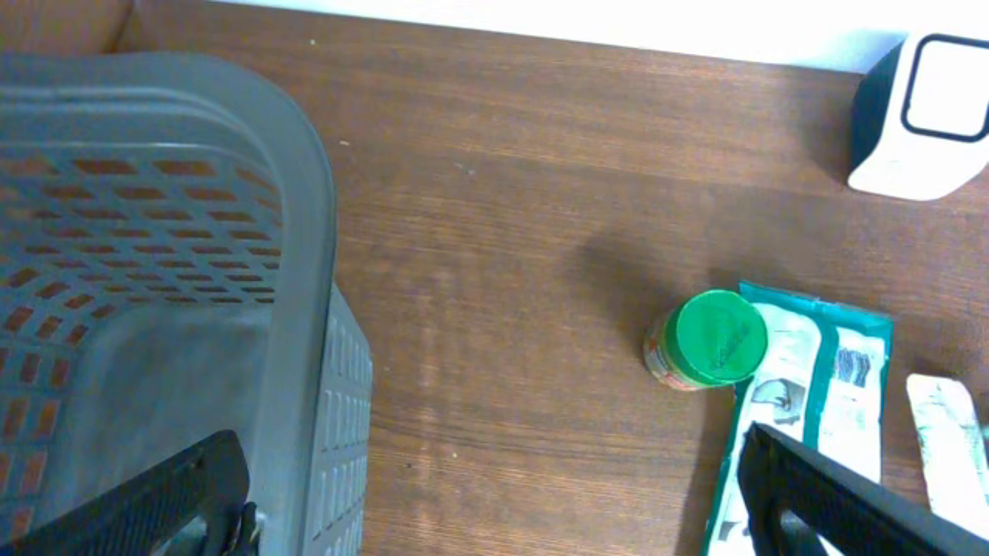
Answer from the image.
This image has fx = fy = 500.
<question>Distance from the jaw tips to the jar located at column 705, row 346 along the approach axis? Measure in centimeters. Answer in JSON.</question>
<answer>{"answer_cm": 22.7}</answer>
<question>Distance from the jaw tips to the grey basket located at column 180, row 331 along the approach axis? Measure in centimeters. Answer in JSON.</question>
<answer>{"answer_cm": 28.2}</answer>
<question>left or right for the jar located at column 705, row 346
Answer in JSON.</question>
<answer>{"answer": "right"}</answer>
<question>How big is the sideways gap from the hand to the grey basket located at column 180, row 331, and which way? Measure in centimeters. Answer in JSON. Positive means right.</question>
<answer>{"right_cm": -26.3}</answer>
